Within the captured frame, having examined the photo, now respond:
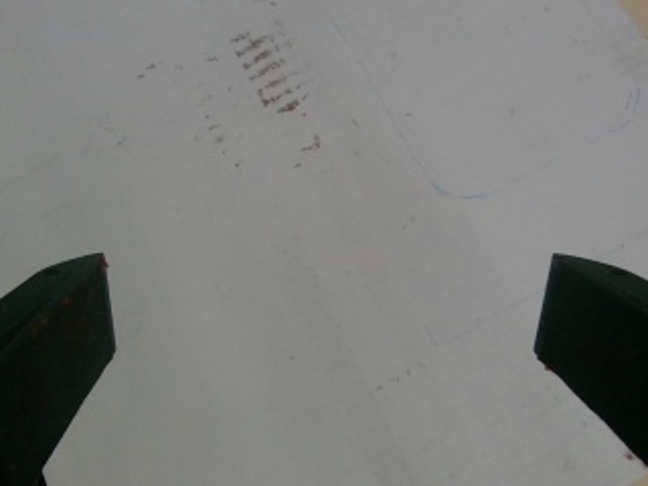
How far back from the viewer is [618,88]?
0.342 m

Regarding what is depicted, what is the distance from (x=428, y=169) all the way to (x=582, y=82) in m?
0.137

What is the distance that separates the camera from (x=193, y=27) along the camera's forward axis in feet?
1.039

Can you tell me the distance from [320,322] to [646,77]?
301mm

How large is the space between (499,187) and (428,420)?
0.162 meters

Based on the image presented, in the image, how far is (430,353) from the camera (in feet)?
0.942

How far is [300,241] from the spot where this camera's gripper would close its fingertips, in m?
0.181

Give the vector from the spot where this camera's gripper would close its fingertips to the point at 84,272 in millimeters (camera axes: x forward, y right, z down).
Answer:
(-34, -43, -1)

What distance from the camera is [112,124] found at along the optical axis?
0.295 metres

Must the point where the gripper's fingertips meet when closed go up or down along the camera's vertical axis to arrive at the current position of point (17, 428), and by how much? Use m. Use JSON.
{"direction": "down", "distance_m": 0.020}

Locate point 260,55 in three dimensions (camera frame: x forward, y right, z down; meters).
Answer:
(0.318, -0.047, -0.137)

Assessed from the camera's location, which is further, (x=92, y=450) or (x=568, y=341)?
(x=92, y=450)

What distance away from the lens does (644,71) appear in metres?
0.347

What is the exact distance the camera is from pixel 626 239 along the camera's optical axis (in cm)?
31.7

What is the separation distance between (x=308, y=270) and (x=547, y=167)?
18.3cm

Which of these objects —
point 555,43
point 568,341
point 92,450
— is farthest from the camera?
point 555,43

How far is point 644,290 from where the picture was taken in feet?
0.271

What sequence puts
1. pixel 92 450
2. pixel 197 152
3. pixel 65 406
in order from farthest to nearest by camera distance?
pixel 197 152 → pixel 92 450 → pixel 65 406

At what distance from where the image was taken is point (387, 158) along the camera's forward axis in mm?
312

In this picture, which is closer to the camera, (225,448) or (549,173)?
(225,448)

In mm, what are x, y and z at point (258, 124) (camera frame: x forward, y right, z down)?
(307, -47, -83)

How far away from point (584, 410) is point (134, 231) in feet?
1.012

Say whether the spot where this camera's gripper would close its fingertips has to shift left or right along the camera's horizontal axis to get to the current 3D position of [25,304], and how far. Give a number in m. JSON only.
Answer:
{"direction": "left", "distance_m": 0.046}

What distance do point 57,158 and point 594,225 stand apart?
0.371 m

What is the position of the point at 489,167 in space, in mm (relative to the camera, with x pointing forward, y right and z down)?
(318, 114, -53)

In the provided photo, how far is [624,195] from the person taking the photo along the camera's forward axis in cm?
32.4

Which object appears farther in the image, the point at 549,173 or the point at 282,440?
the point at 549,173
